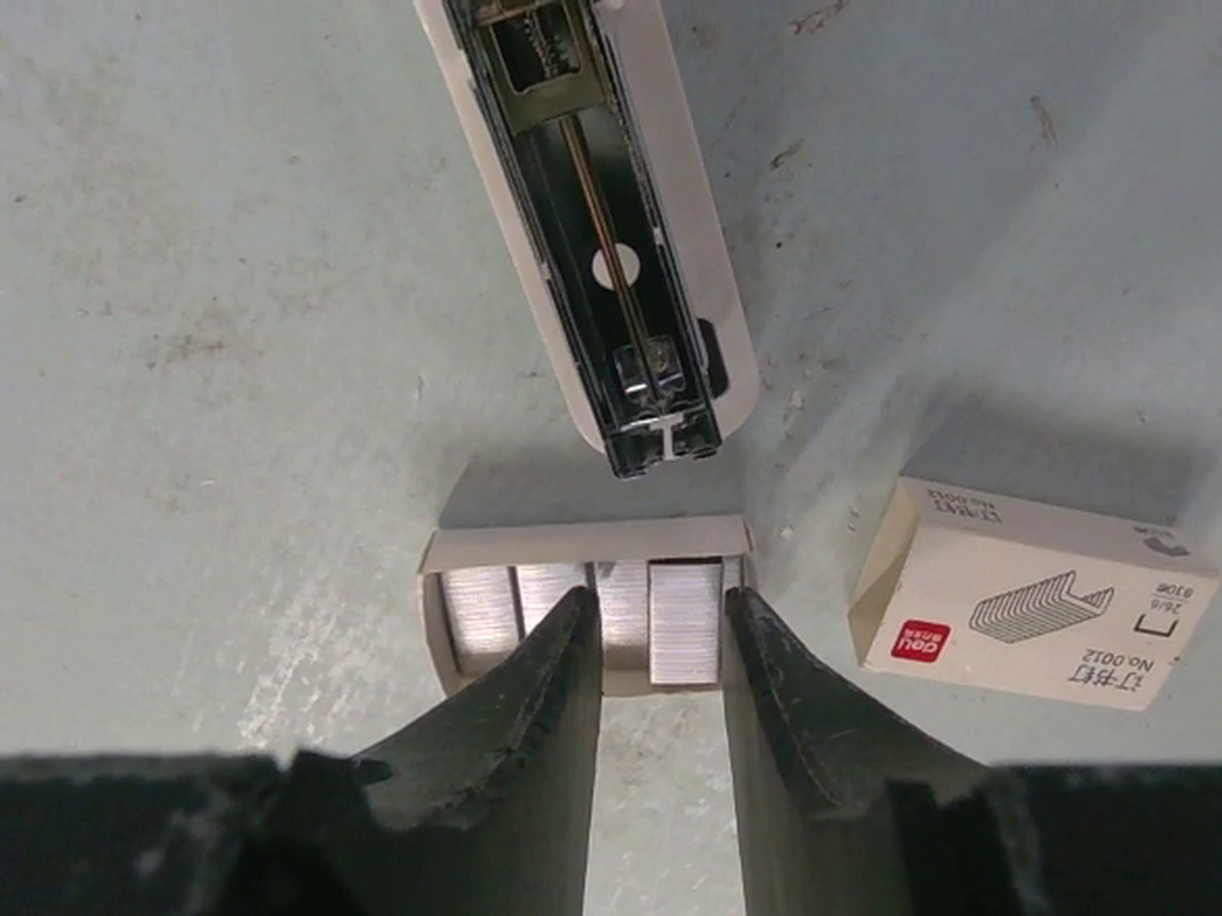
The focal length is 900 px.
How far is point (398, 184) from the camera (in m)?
0.13
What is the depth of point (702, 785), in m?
0.19
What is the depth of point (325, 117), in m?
0.12
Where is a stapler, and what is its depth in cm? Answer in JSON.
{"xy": [561, 71], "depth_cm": 10.3}
